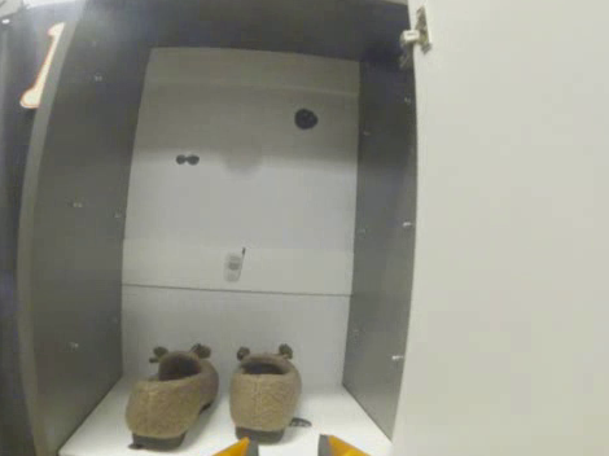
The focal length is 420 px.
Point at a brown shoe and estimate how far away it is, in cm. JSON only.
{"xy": [267, 377], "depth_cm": 42.3}
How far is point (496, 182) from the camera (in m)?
0.254
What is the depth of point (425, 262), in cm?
35.4
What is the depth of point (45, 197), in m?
0.307
